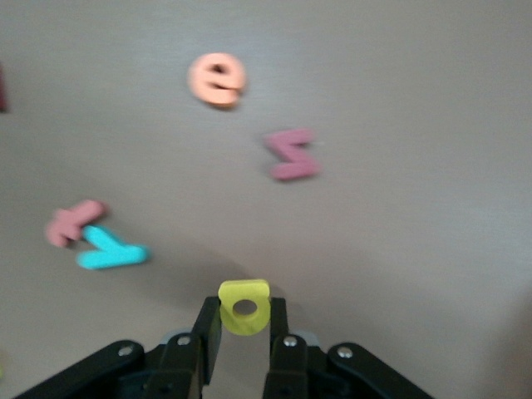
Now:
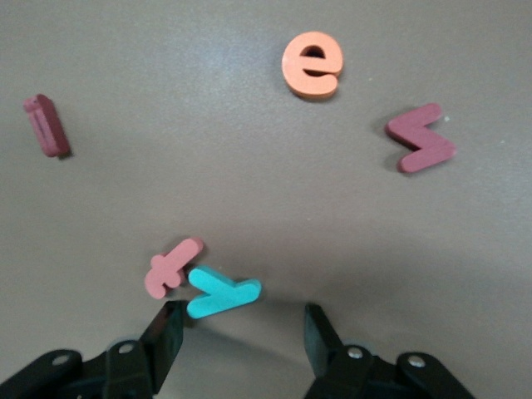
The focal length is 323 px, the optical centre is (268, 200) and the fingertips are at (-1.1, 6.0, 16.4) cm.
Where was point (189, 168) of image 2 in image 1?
[104, 143]
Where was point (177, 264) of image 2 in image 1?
[77, 220]
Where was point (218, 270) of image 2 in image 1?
[112, 231]
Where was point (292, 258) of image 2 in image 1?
[177, 233]
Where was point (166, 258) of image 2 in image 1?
[68, 212]
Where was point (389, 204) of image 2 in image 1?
[261, 201]
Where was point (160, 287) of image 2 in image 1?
[58, 236]
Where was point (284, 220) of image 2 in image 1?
[176, 200]
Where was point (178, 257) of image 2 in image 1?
[79, 214]
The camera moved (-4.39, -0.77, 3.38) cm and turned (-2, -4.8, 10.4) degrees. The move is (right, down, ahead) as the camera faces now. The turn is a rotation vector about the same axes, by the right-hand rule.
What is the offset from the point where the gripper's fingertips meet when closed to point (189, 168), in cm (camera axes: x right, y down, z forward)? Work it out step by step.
In image 1: (104, 143)
Lens distortion: small
Corrected for the turn = (104, 143) rotated by (2, 4.8, -10.4) degrees = (128, 161)
Disparity in x = 128 - 189 = -61 px
Pixels from centre = 128 - 268 = -140 px
Depth = (focal length · move right - pixels from centre · move ahead) / disparity = (323 · (-4.39) - (-140) · 3.38) / (-61) = (-1417.97 - (-473.2)) / (-61) = -944.77 / (-61) = 15.5 cm
Right of the camera = (x - centre x) · depth / focal length = (189 - 268) · 15.5 / 323 = -3.8 cm
Down from the camera = (y - centre y) · depth / focal length = (168 - 200) · 15.5 / 323 = -1.5 cm
From the fingertips = (right, down, depth) - fingertips = (-3.8, -1.5, 15.5) - (-1.1, 6.0, 16.4) = (-2.7, -7.5, -0.9) cm
Between the fingers? no
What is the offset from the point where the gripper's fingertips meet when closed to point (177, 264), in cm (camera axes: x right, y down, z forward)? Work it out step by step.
In image 1: (77, 220)
Lens distortion: small
Corrected for the turn = (77, 220) rotated by (2, 4.8, -10.4) degrees = (118, 238)
Disparity in x = 118 - 177 = -59 px
Pixels from centre = 118 - 268 = -150 px
Depth = (focal length · move right - pixels from centre · move ahead) / disparity = (323 · (-4.39) - (-150) · 3.38) / (-59) = (-1417.97 - (-507)) / (-59) = -910.97 / (-59) = 15.4 cm
Right of the camera = (x - centre x) · depth / focal length = (177 - 268) · 15.4 / 323 = -4.3 cm
Down from the camera = (y - centre y) · depth / focal length = (264 - 200) · 15.4 / 323 = 3.1 cm
From the fingertips = (right, down, depth) - fingertips = (-4.3, 3.1, 15.4) - (-1.1, 6.0, 16.4) = (-3.2, -2.9, -1.0) cm
Between the fingers? no
